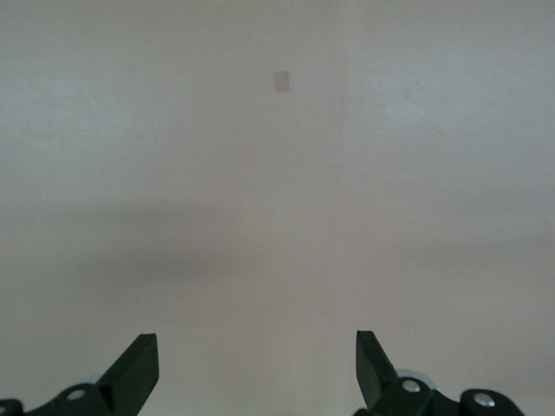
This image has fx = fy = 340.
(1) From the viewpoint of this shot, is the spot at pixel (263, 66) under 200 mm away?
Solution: Nope
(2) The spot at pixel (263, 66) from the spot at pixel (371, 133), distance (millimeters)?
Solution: About 198 mm
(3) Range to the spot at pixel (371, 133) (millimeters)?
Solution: About 531 mm
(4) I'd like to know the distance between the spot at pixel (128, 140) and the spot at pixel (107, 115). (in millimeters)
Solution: About 49 mm
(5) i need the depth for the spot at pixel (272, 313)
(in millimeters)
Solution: About 592 mm
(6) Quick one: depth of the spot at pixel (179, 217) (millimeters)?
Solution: About 557 mm
